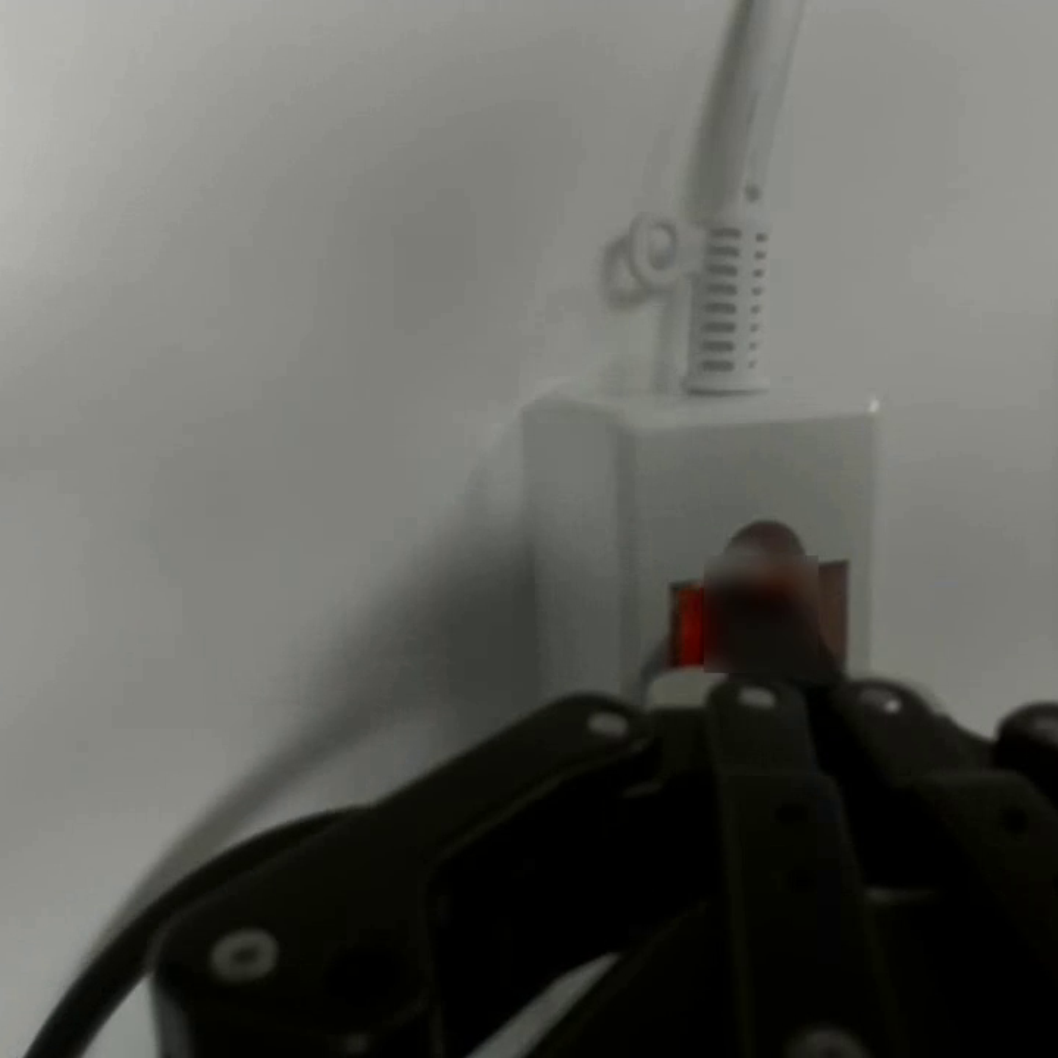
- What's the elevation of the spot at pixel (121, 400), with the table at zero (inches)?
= 0.0
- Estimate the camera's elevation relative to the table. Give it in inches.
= 7.2
